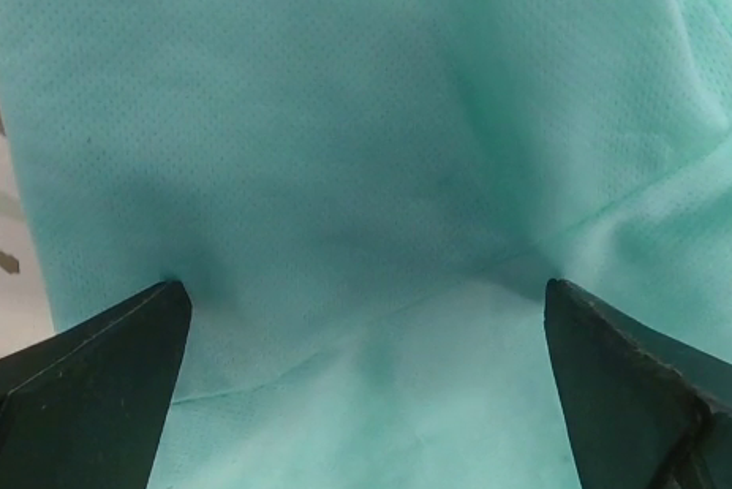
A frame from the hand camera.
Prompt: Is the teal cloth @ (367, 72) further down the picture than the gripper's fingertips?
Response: no

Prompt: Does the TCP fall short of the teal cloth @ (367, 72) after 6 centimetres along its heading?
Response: no

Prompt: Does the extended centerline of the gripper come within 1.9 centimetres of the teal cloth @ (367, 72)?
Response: no

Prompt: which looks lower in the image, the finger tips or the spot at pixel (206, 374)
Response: the spot at pixel (206, 374)

